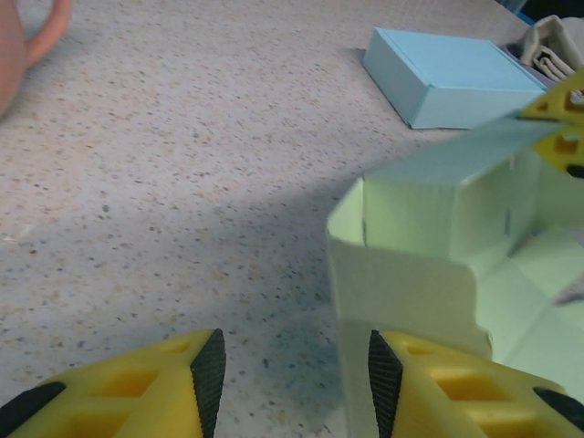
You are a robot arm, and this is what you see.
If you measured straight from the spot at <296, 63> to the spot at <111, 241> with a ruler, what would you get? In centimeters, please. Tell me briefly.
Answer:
Straight line: 25.4 centimeters.
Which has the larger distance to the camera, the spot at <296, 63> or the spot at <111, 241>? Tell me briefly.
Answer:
I think the spot at <296, 63>.
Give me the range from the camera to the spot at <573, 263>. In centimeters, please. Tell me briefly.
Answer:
It's 24.4 centimeters away.
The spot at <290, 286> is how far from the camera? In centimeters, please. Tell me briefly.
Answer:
It's roughly 20.0 centimeters from the lens.
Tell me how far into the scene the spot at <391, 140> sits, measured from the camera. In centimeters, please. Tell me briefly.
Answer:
Looks like 30.9 centimeters.
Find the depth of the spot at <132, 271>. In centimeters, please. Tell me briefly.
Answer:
18.4 centimeters, roughly.
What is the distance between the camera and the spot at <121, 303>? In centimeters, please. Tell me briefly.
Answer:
It's roughly 17.2 centimeters from the lens.
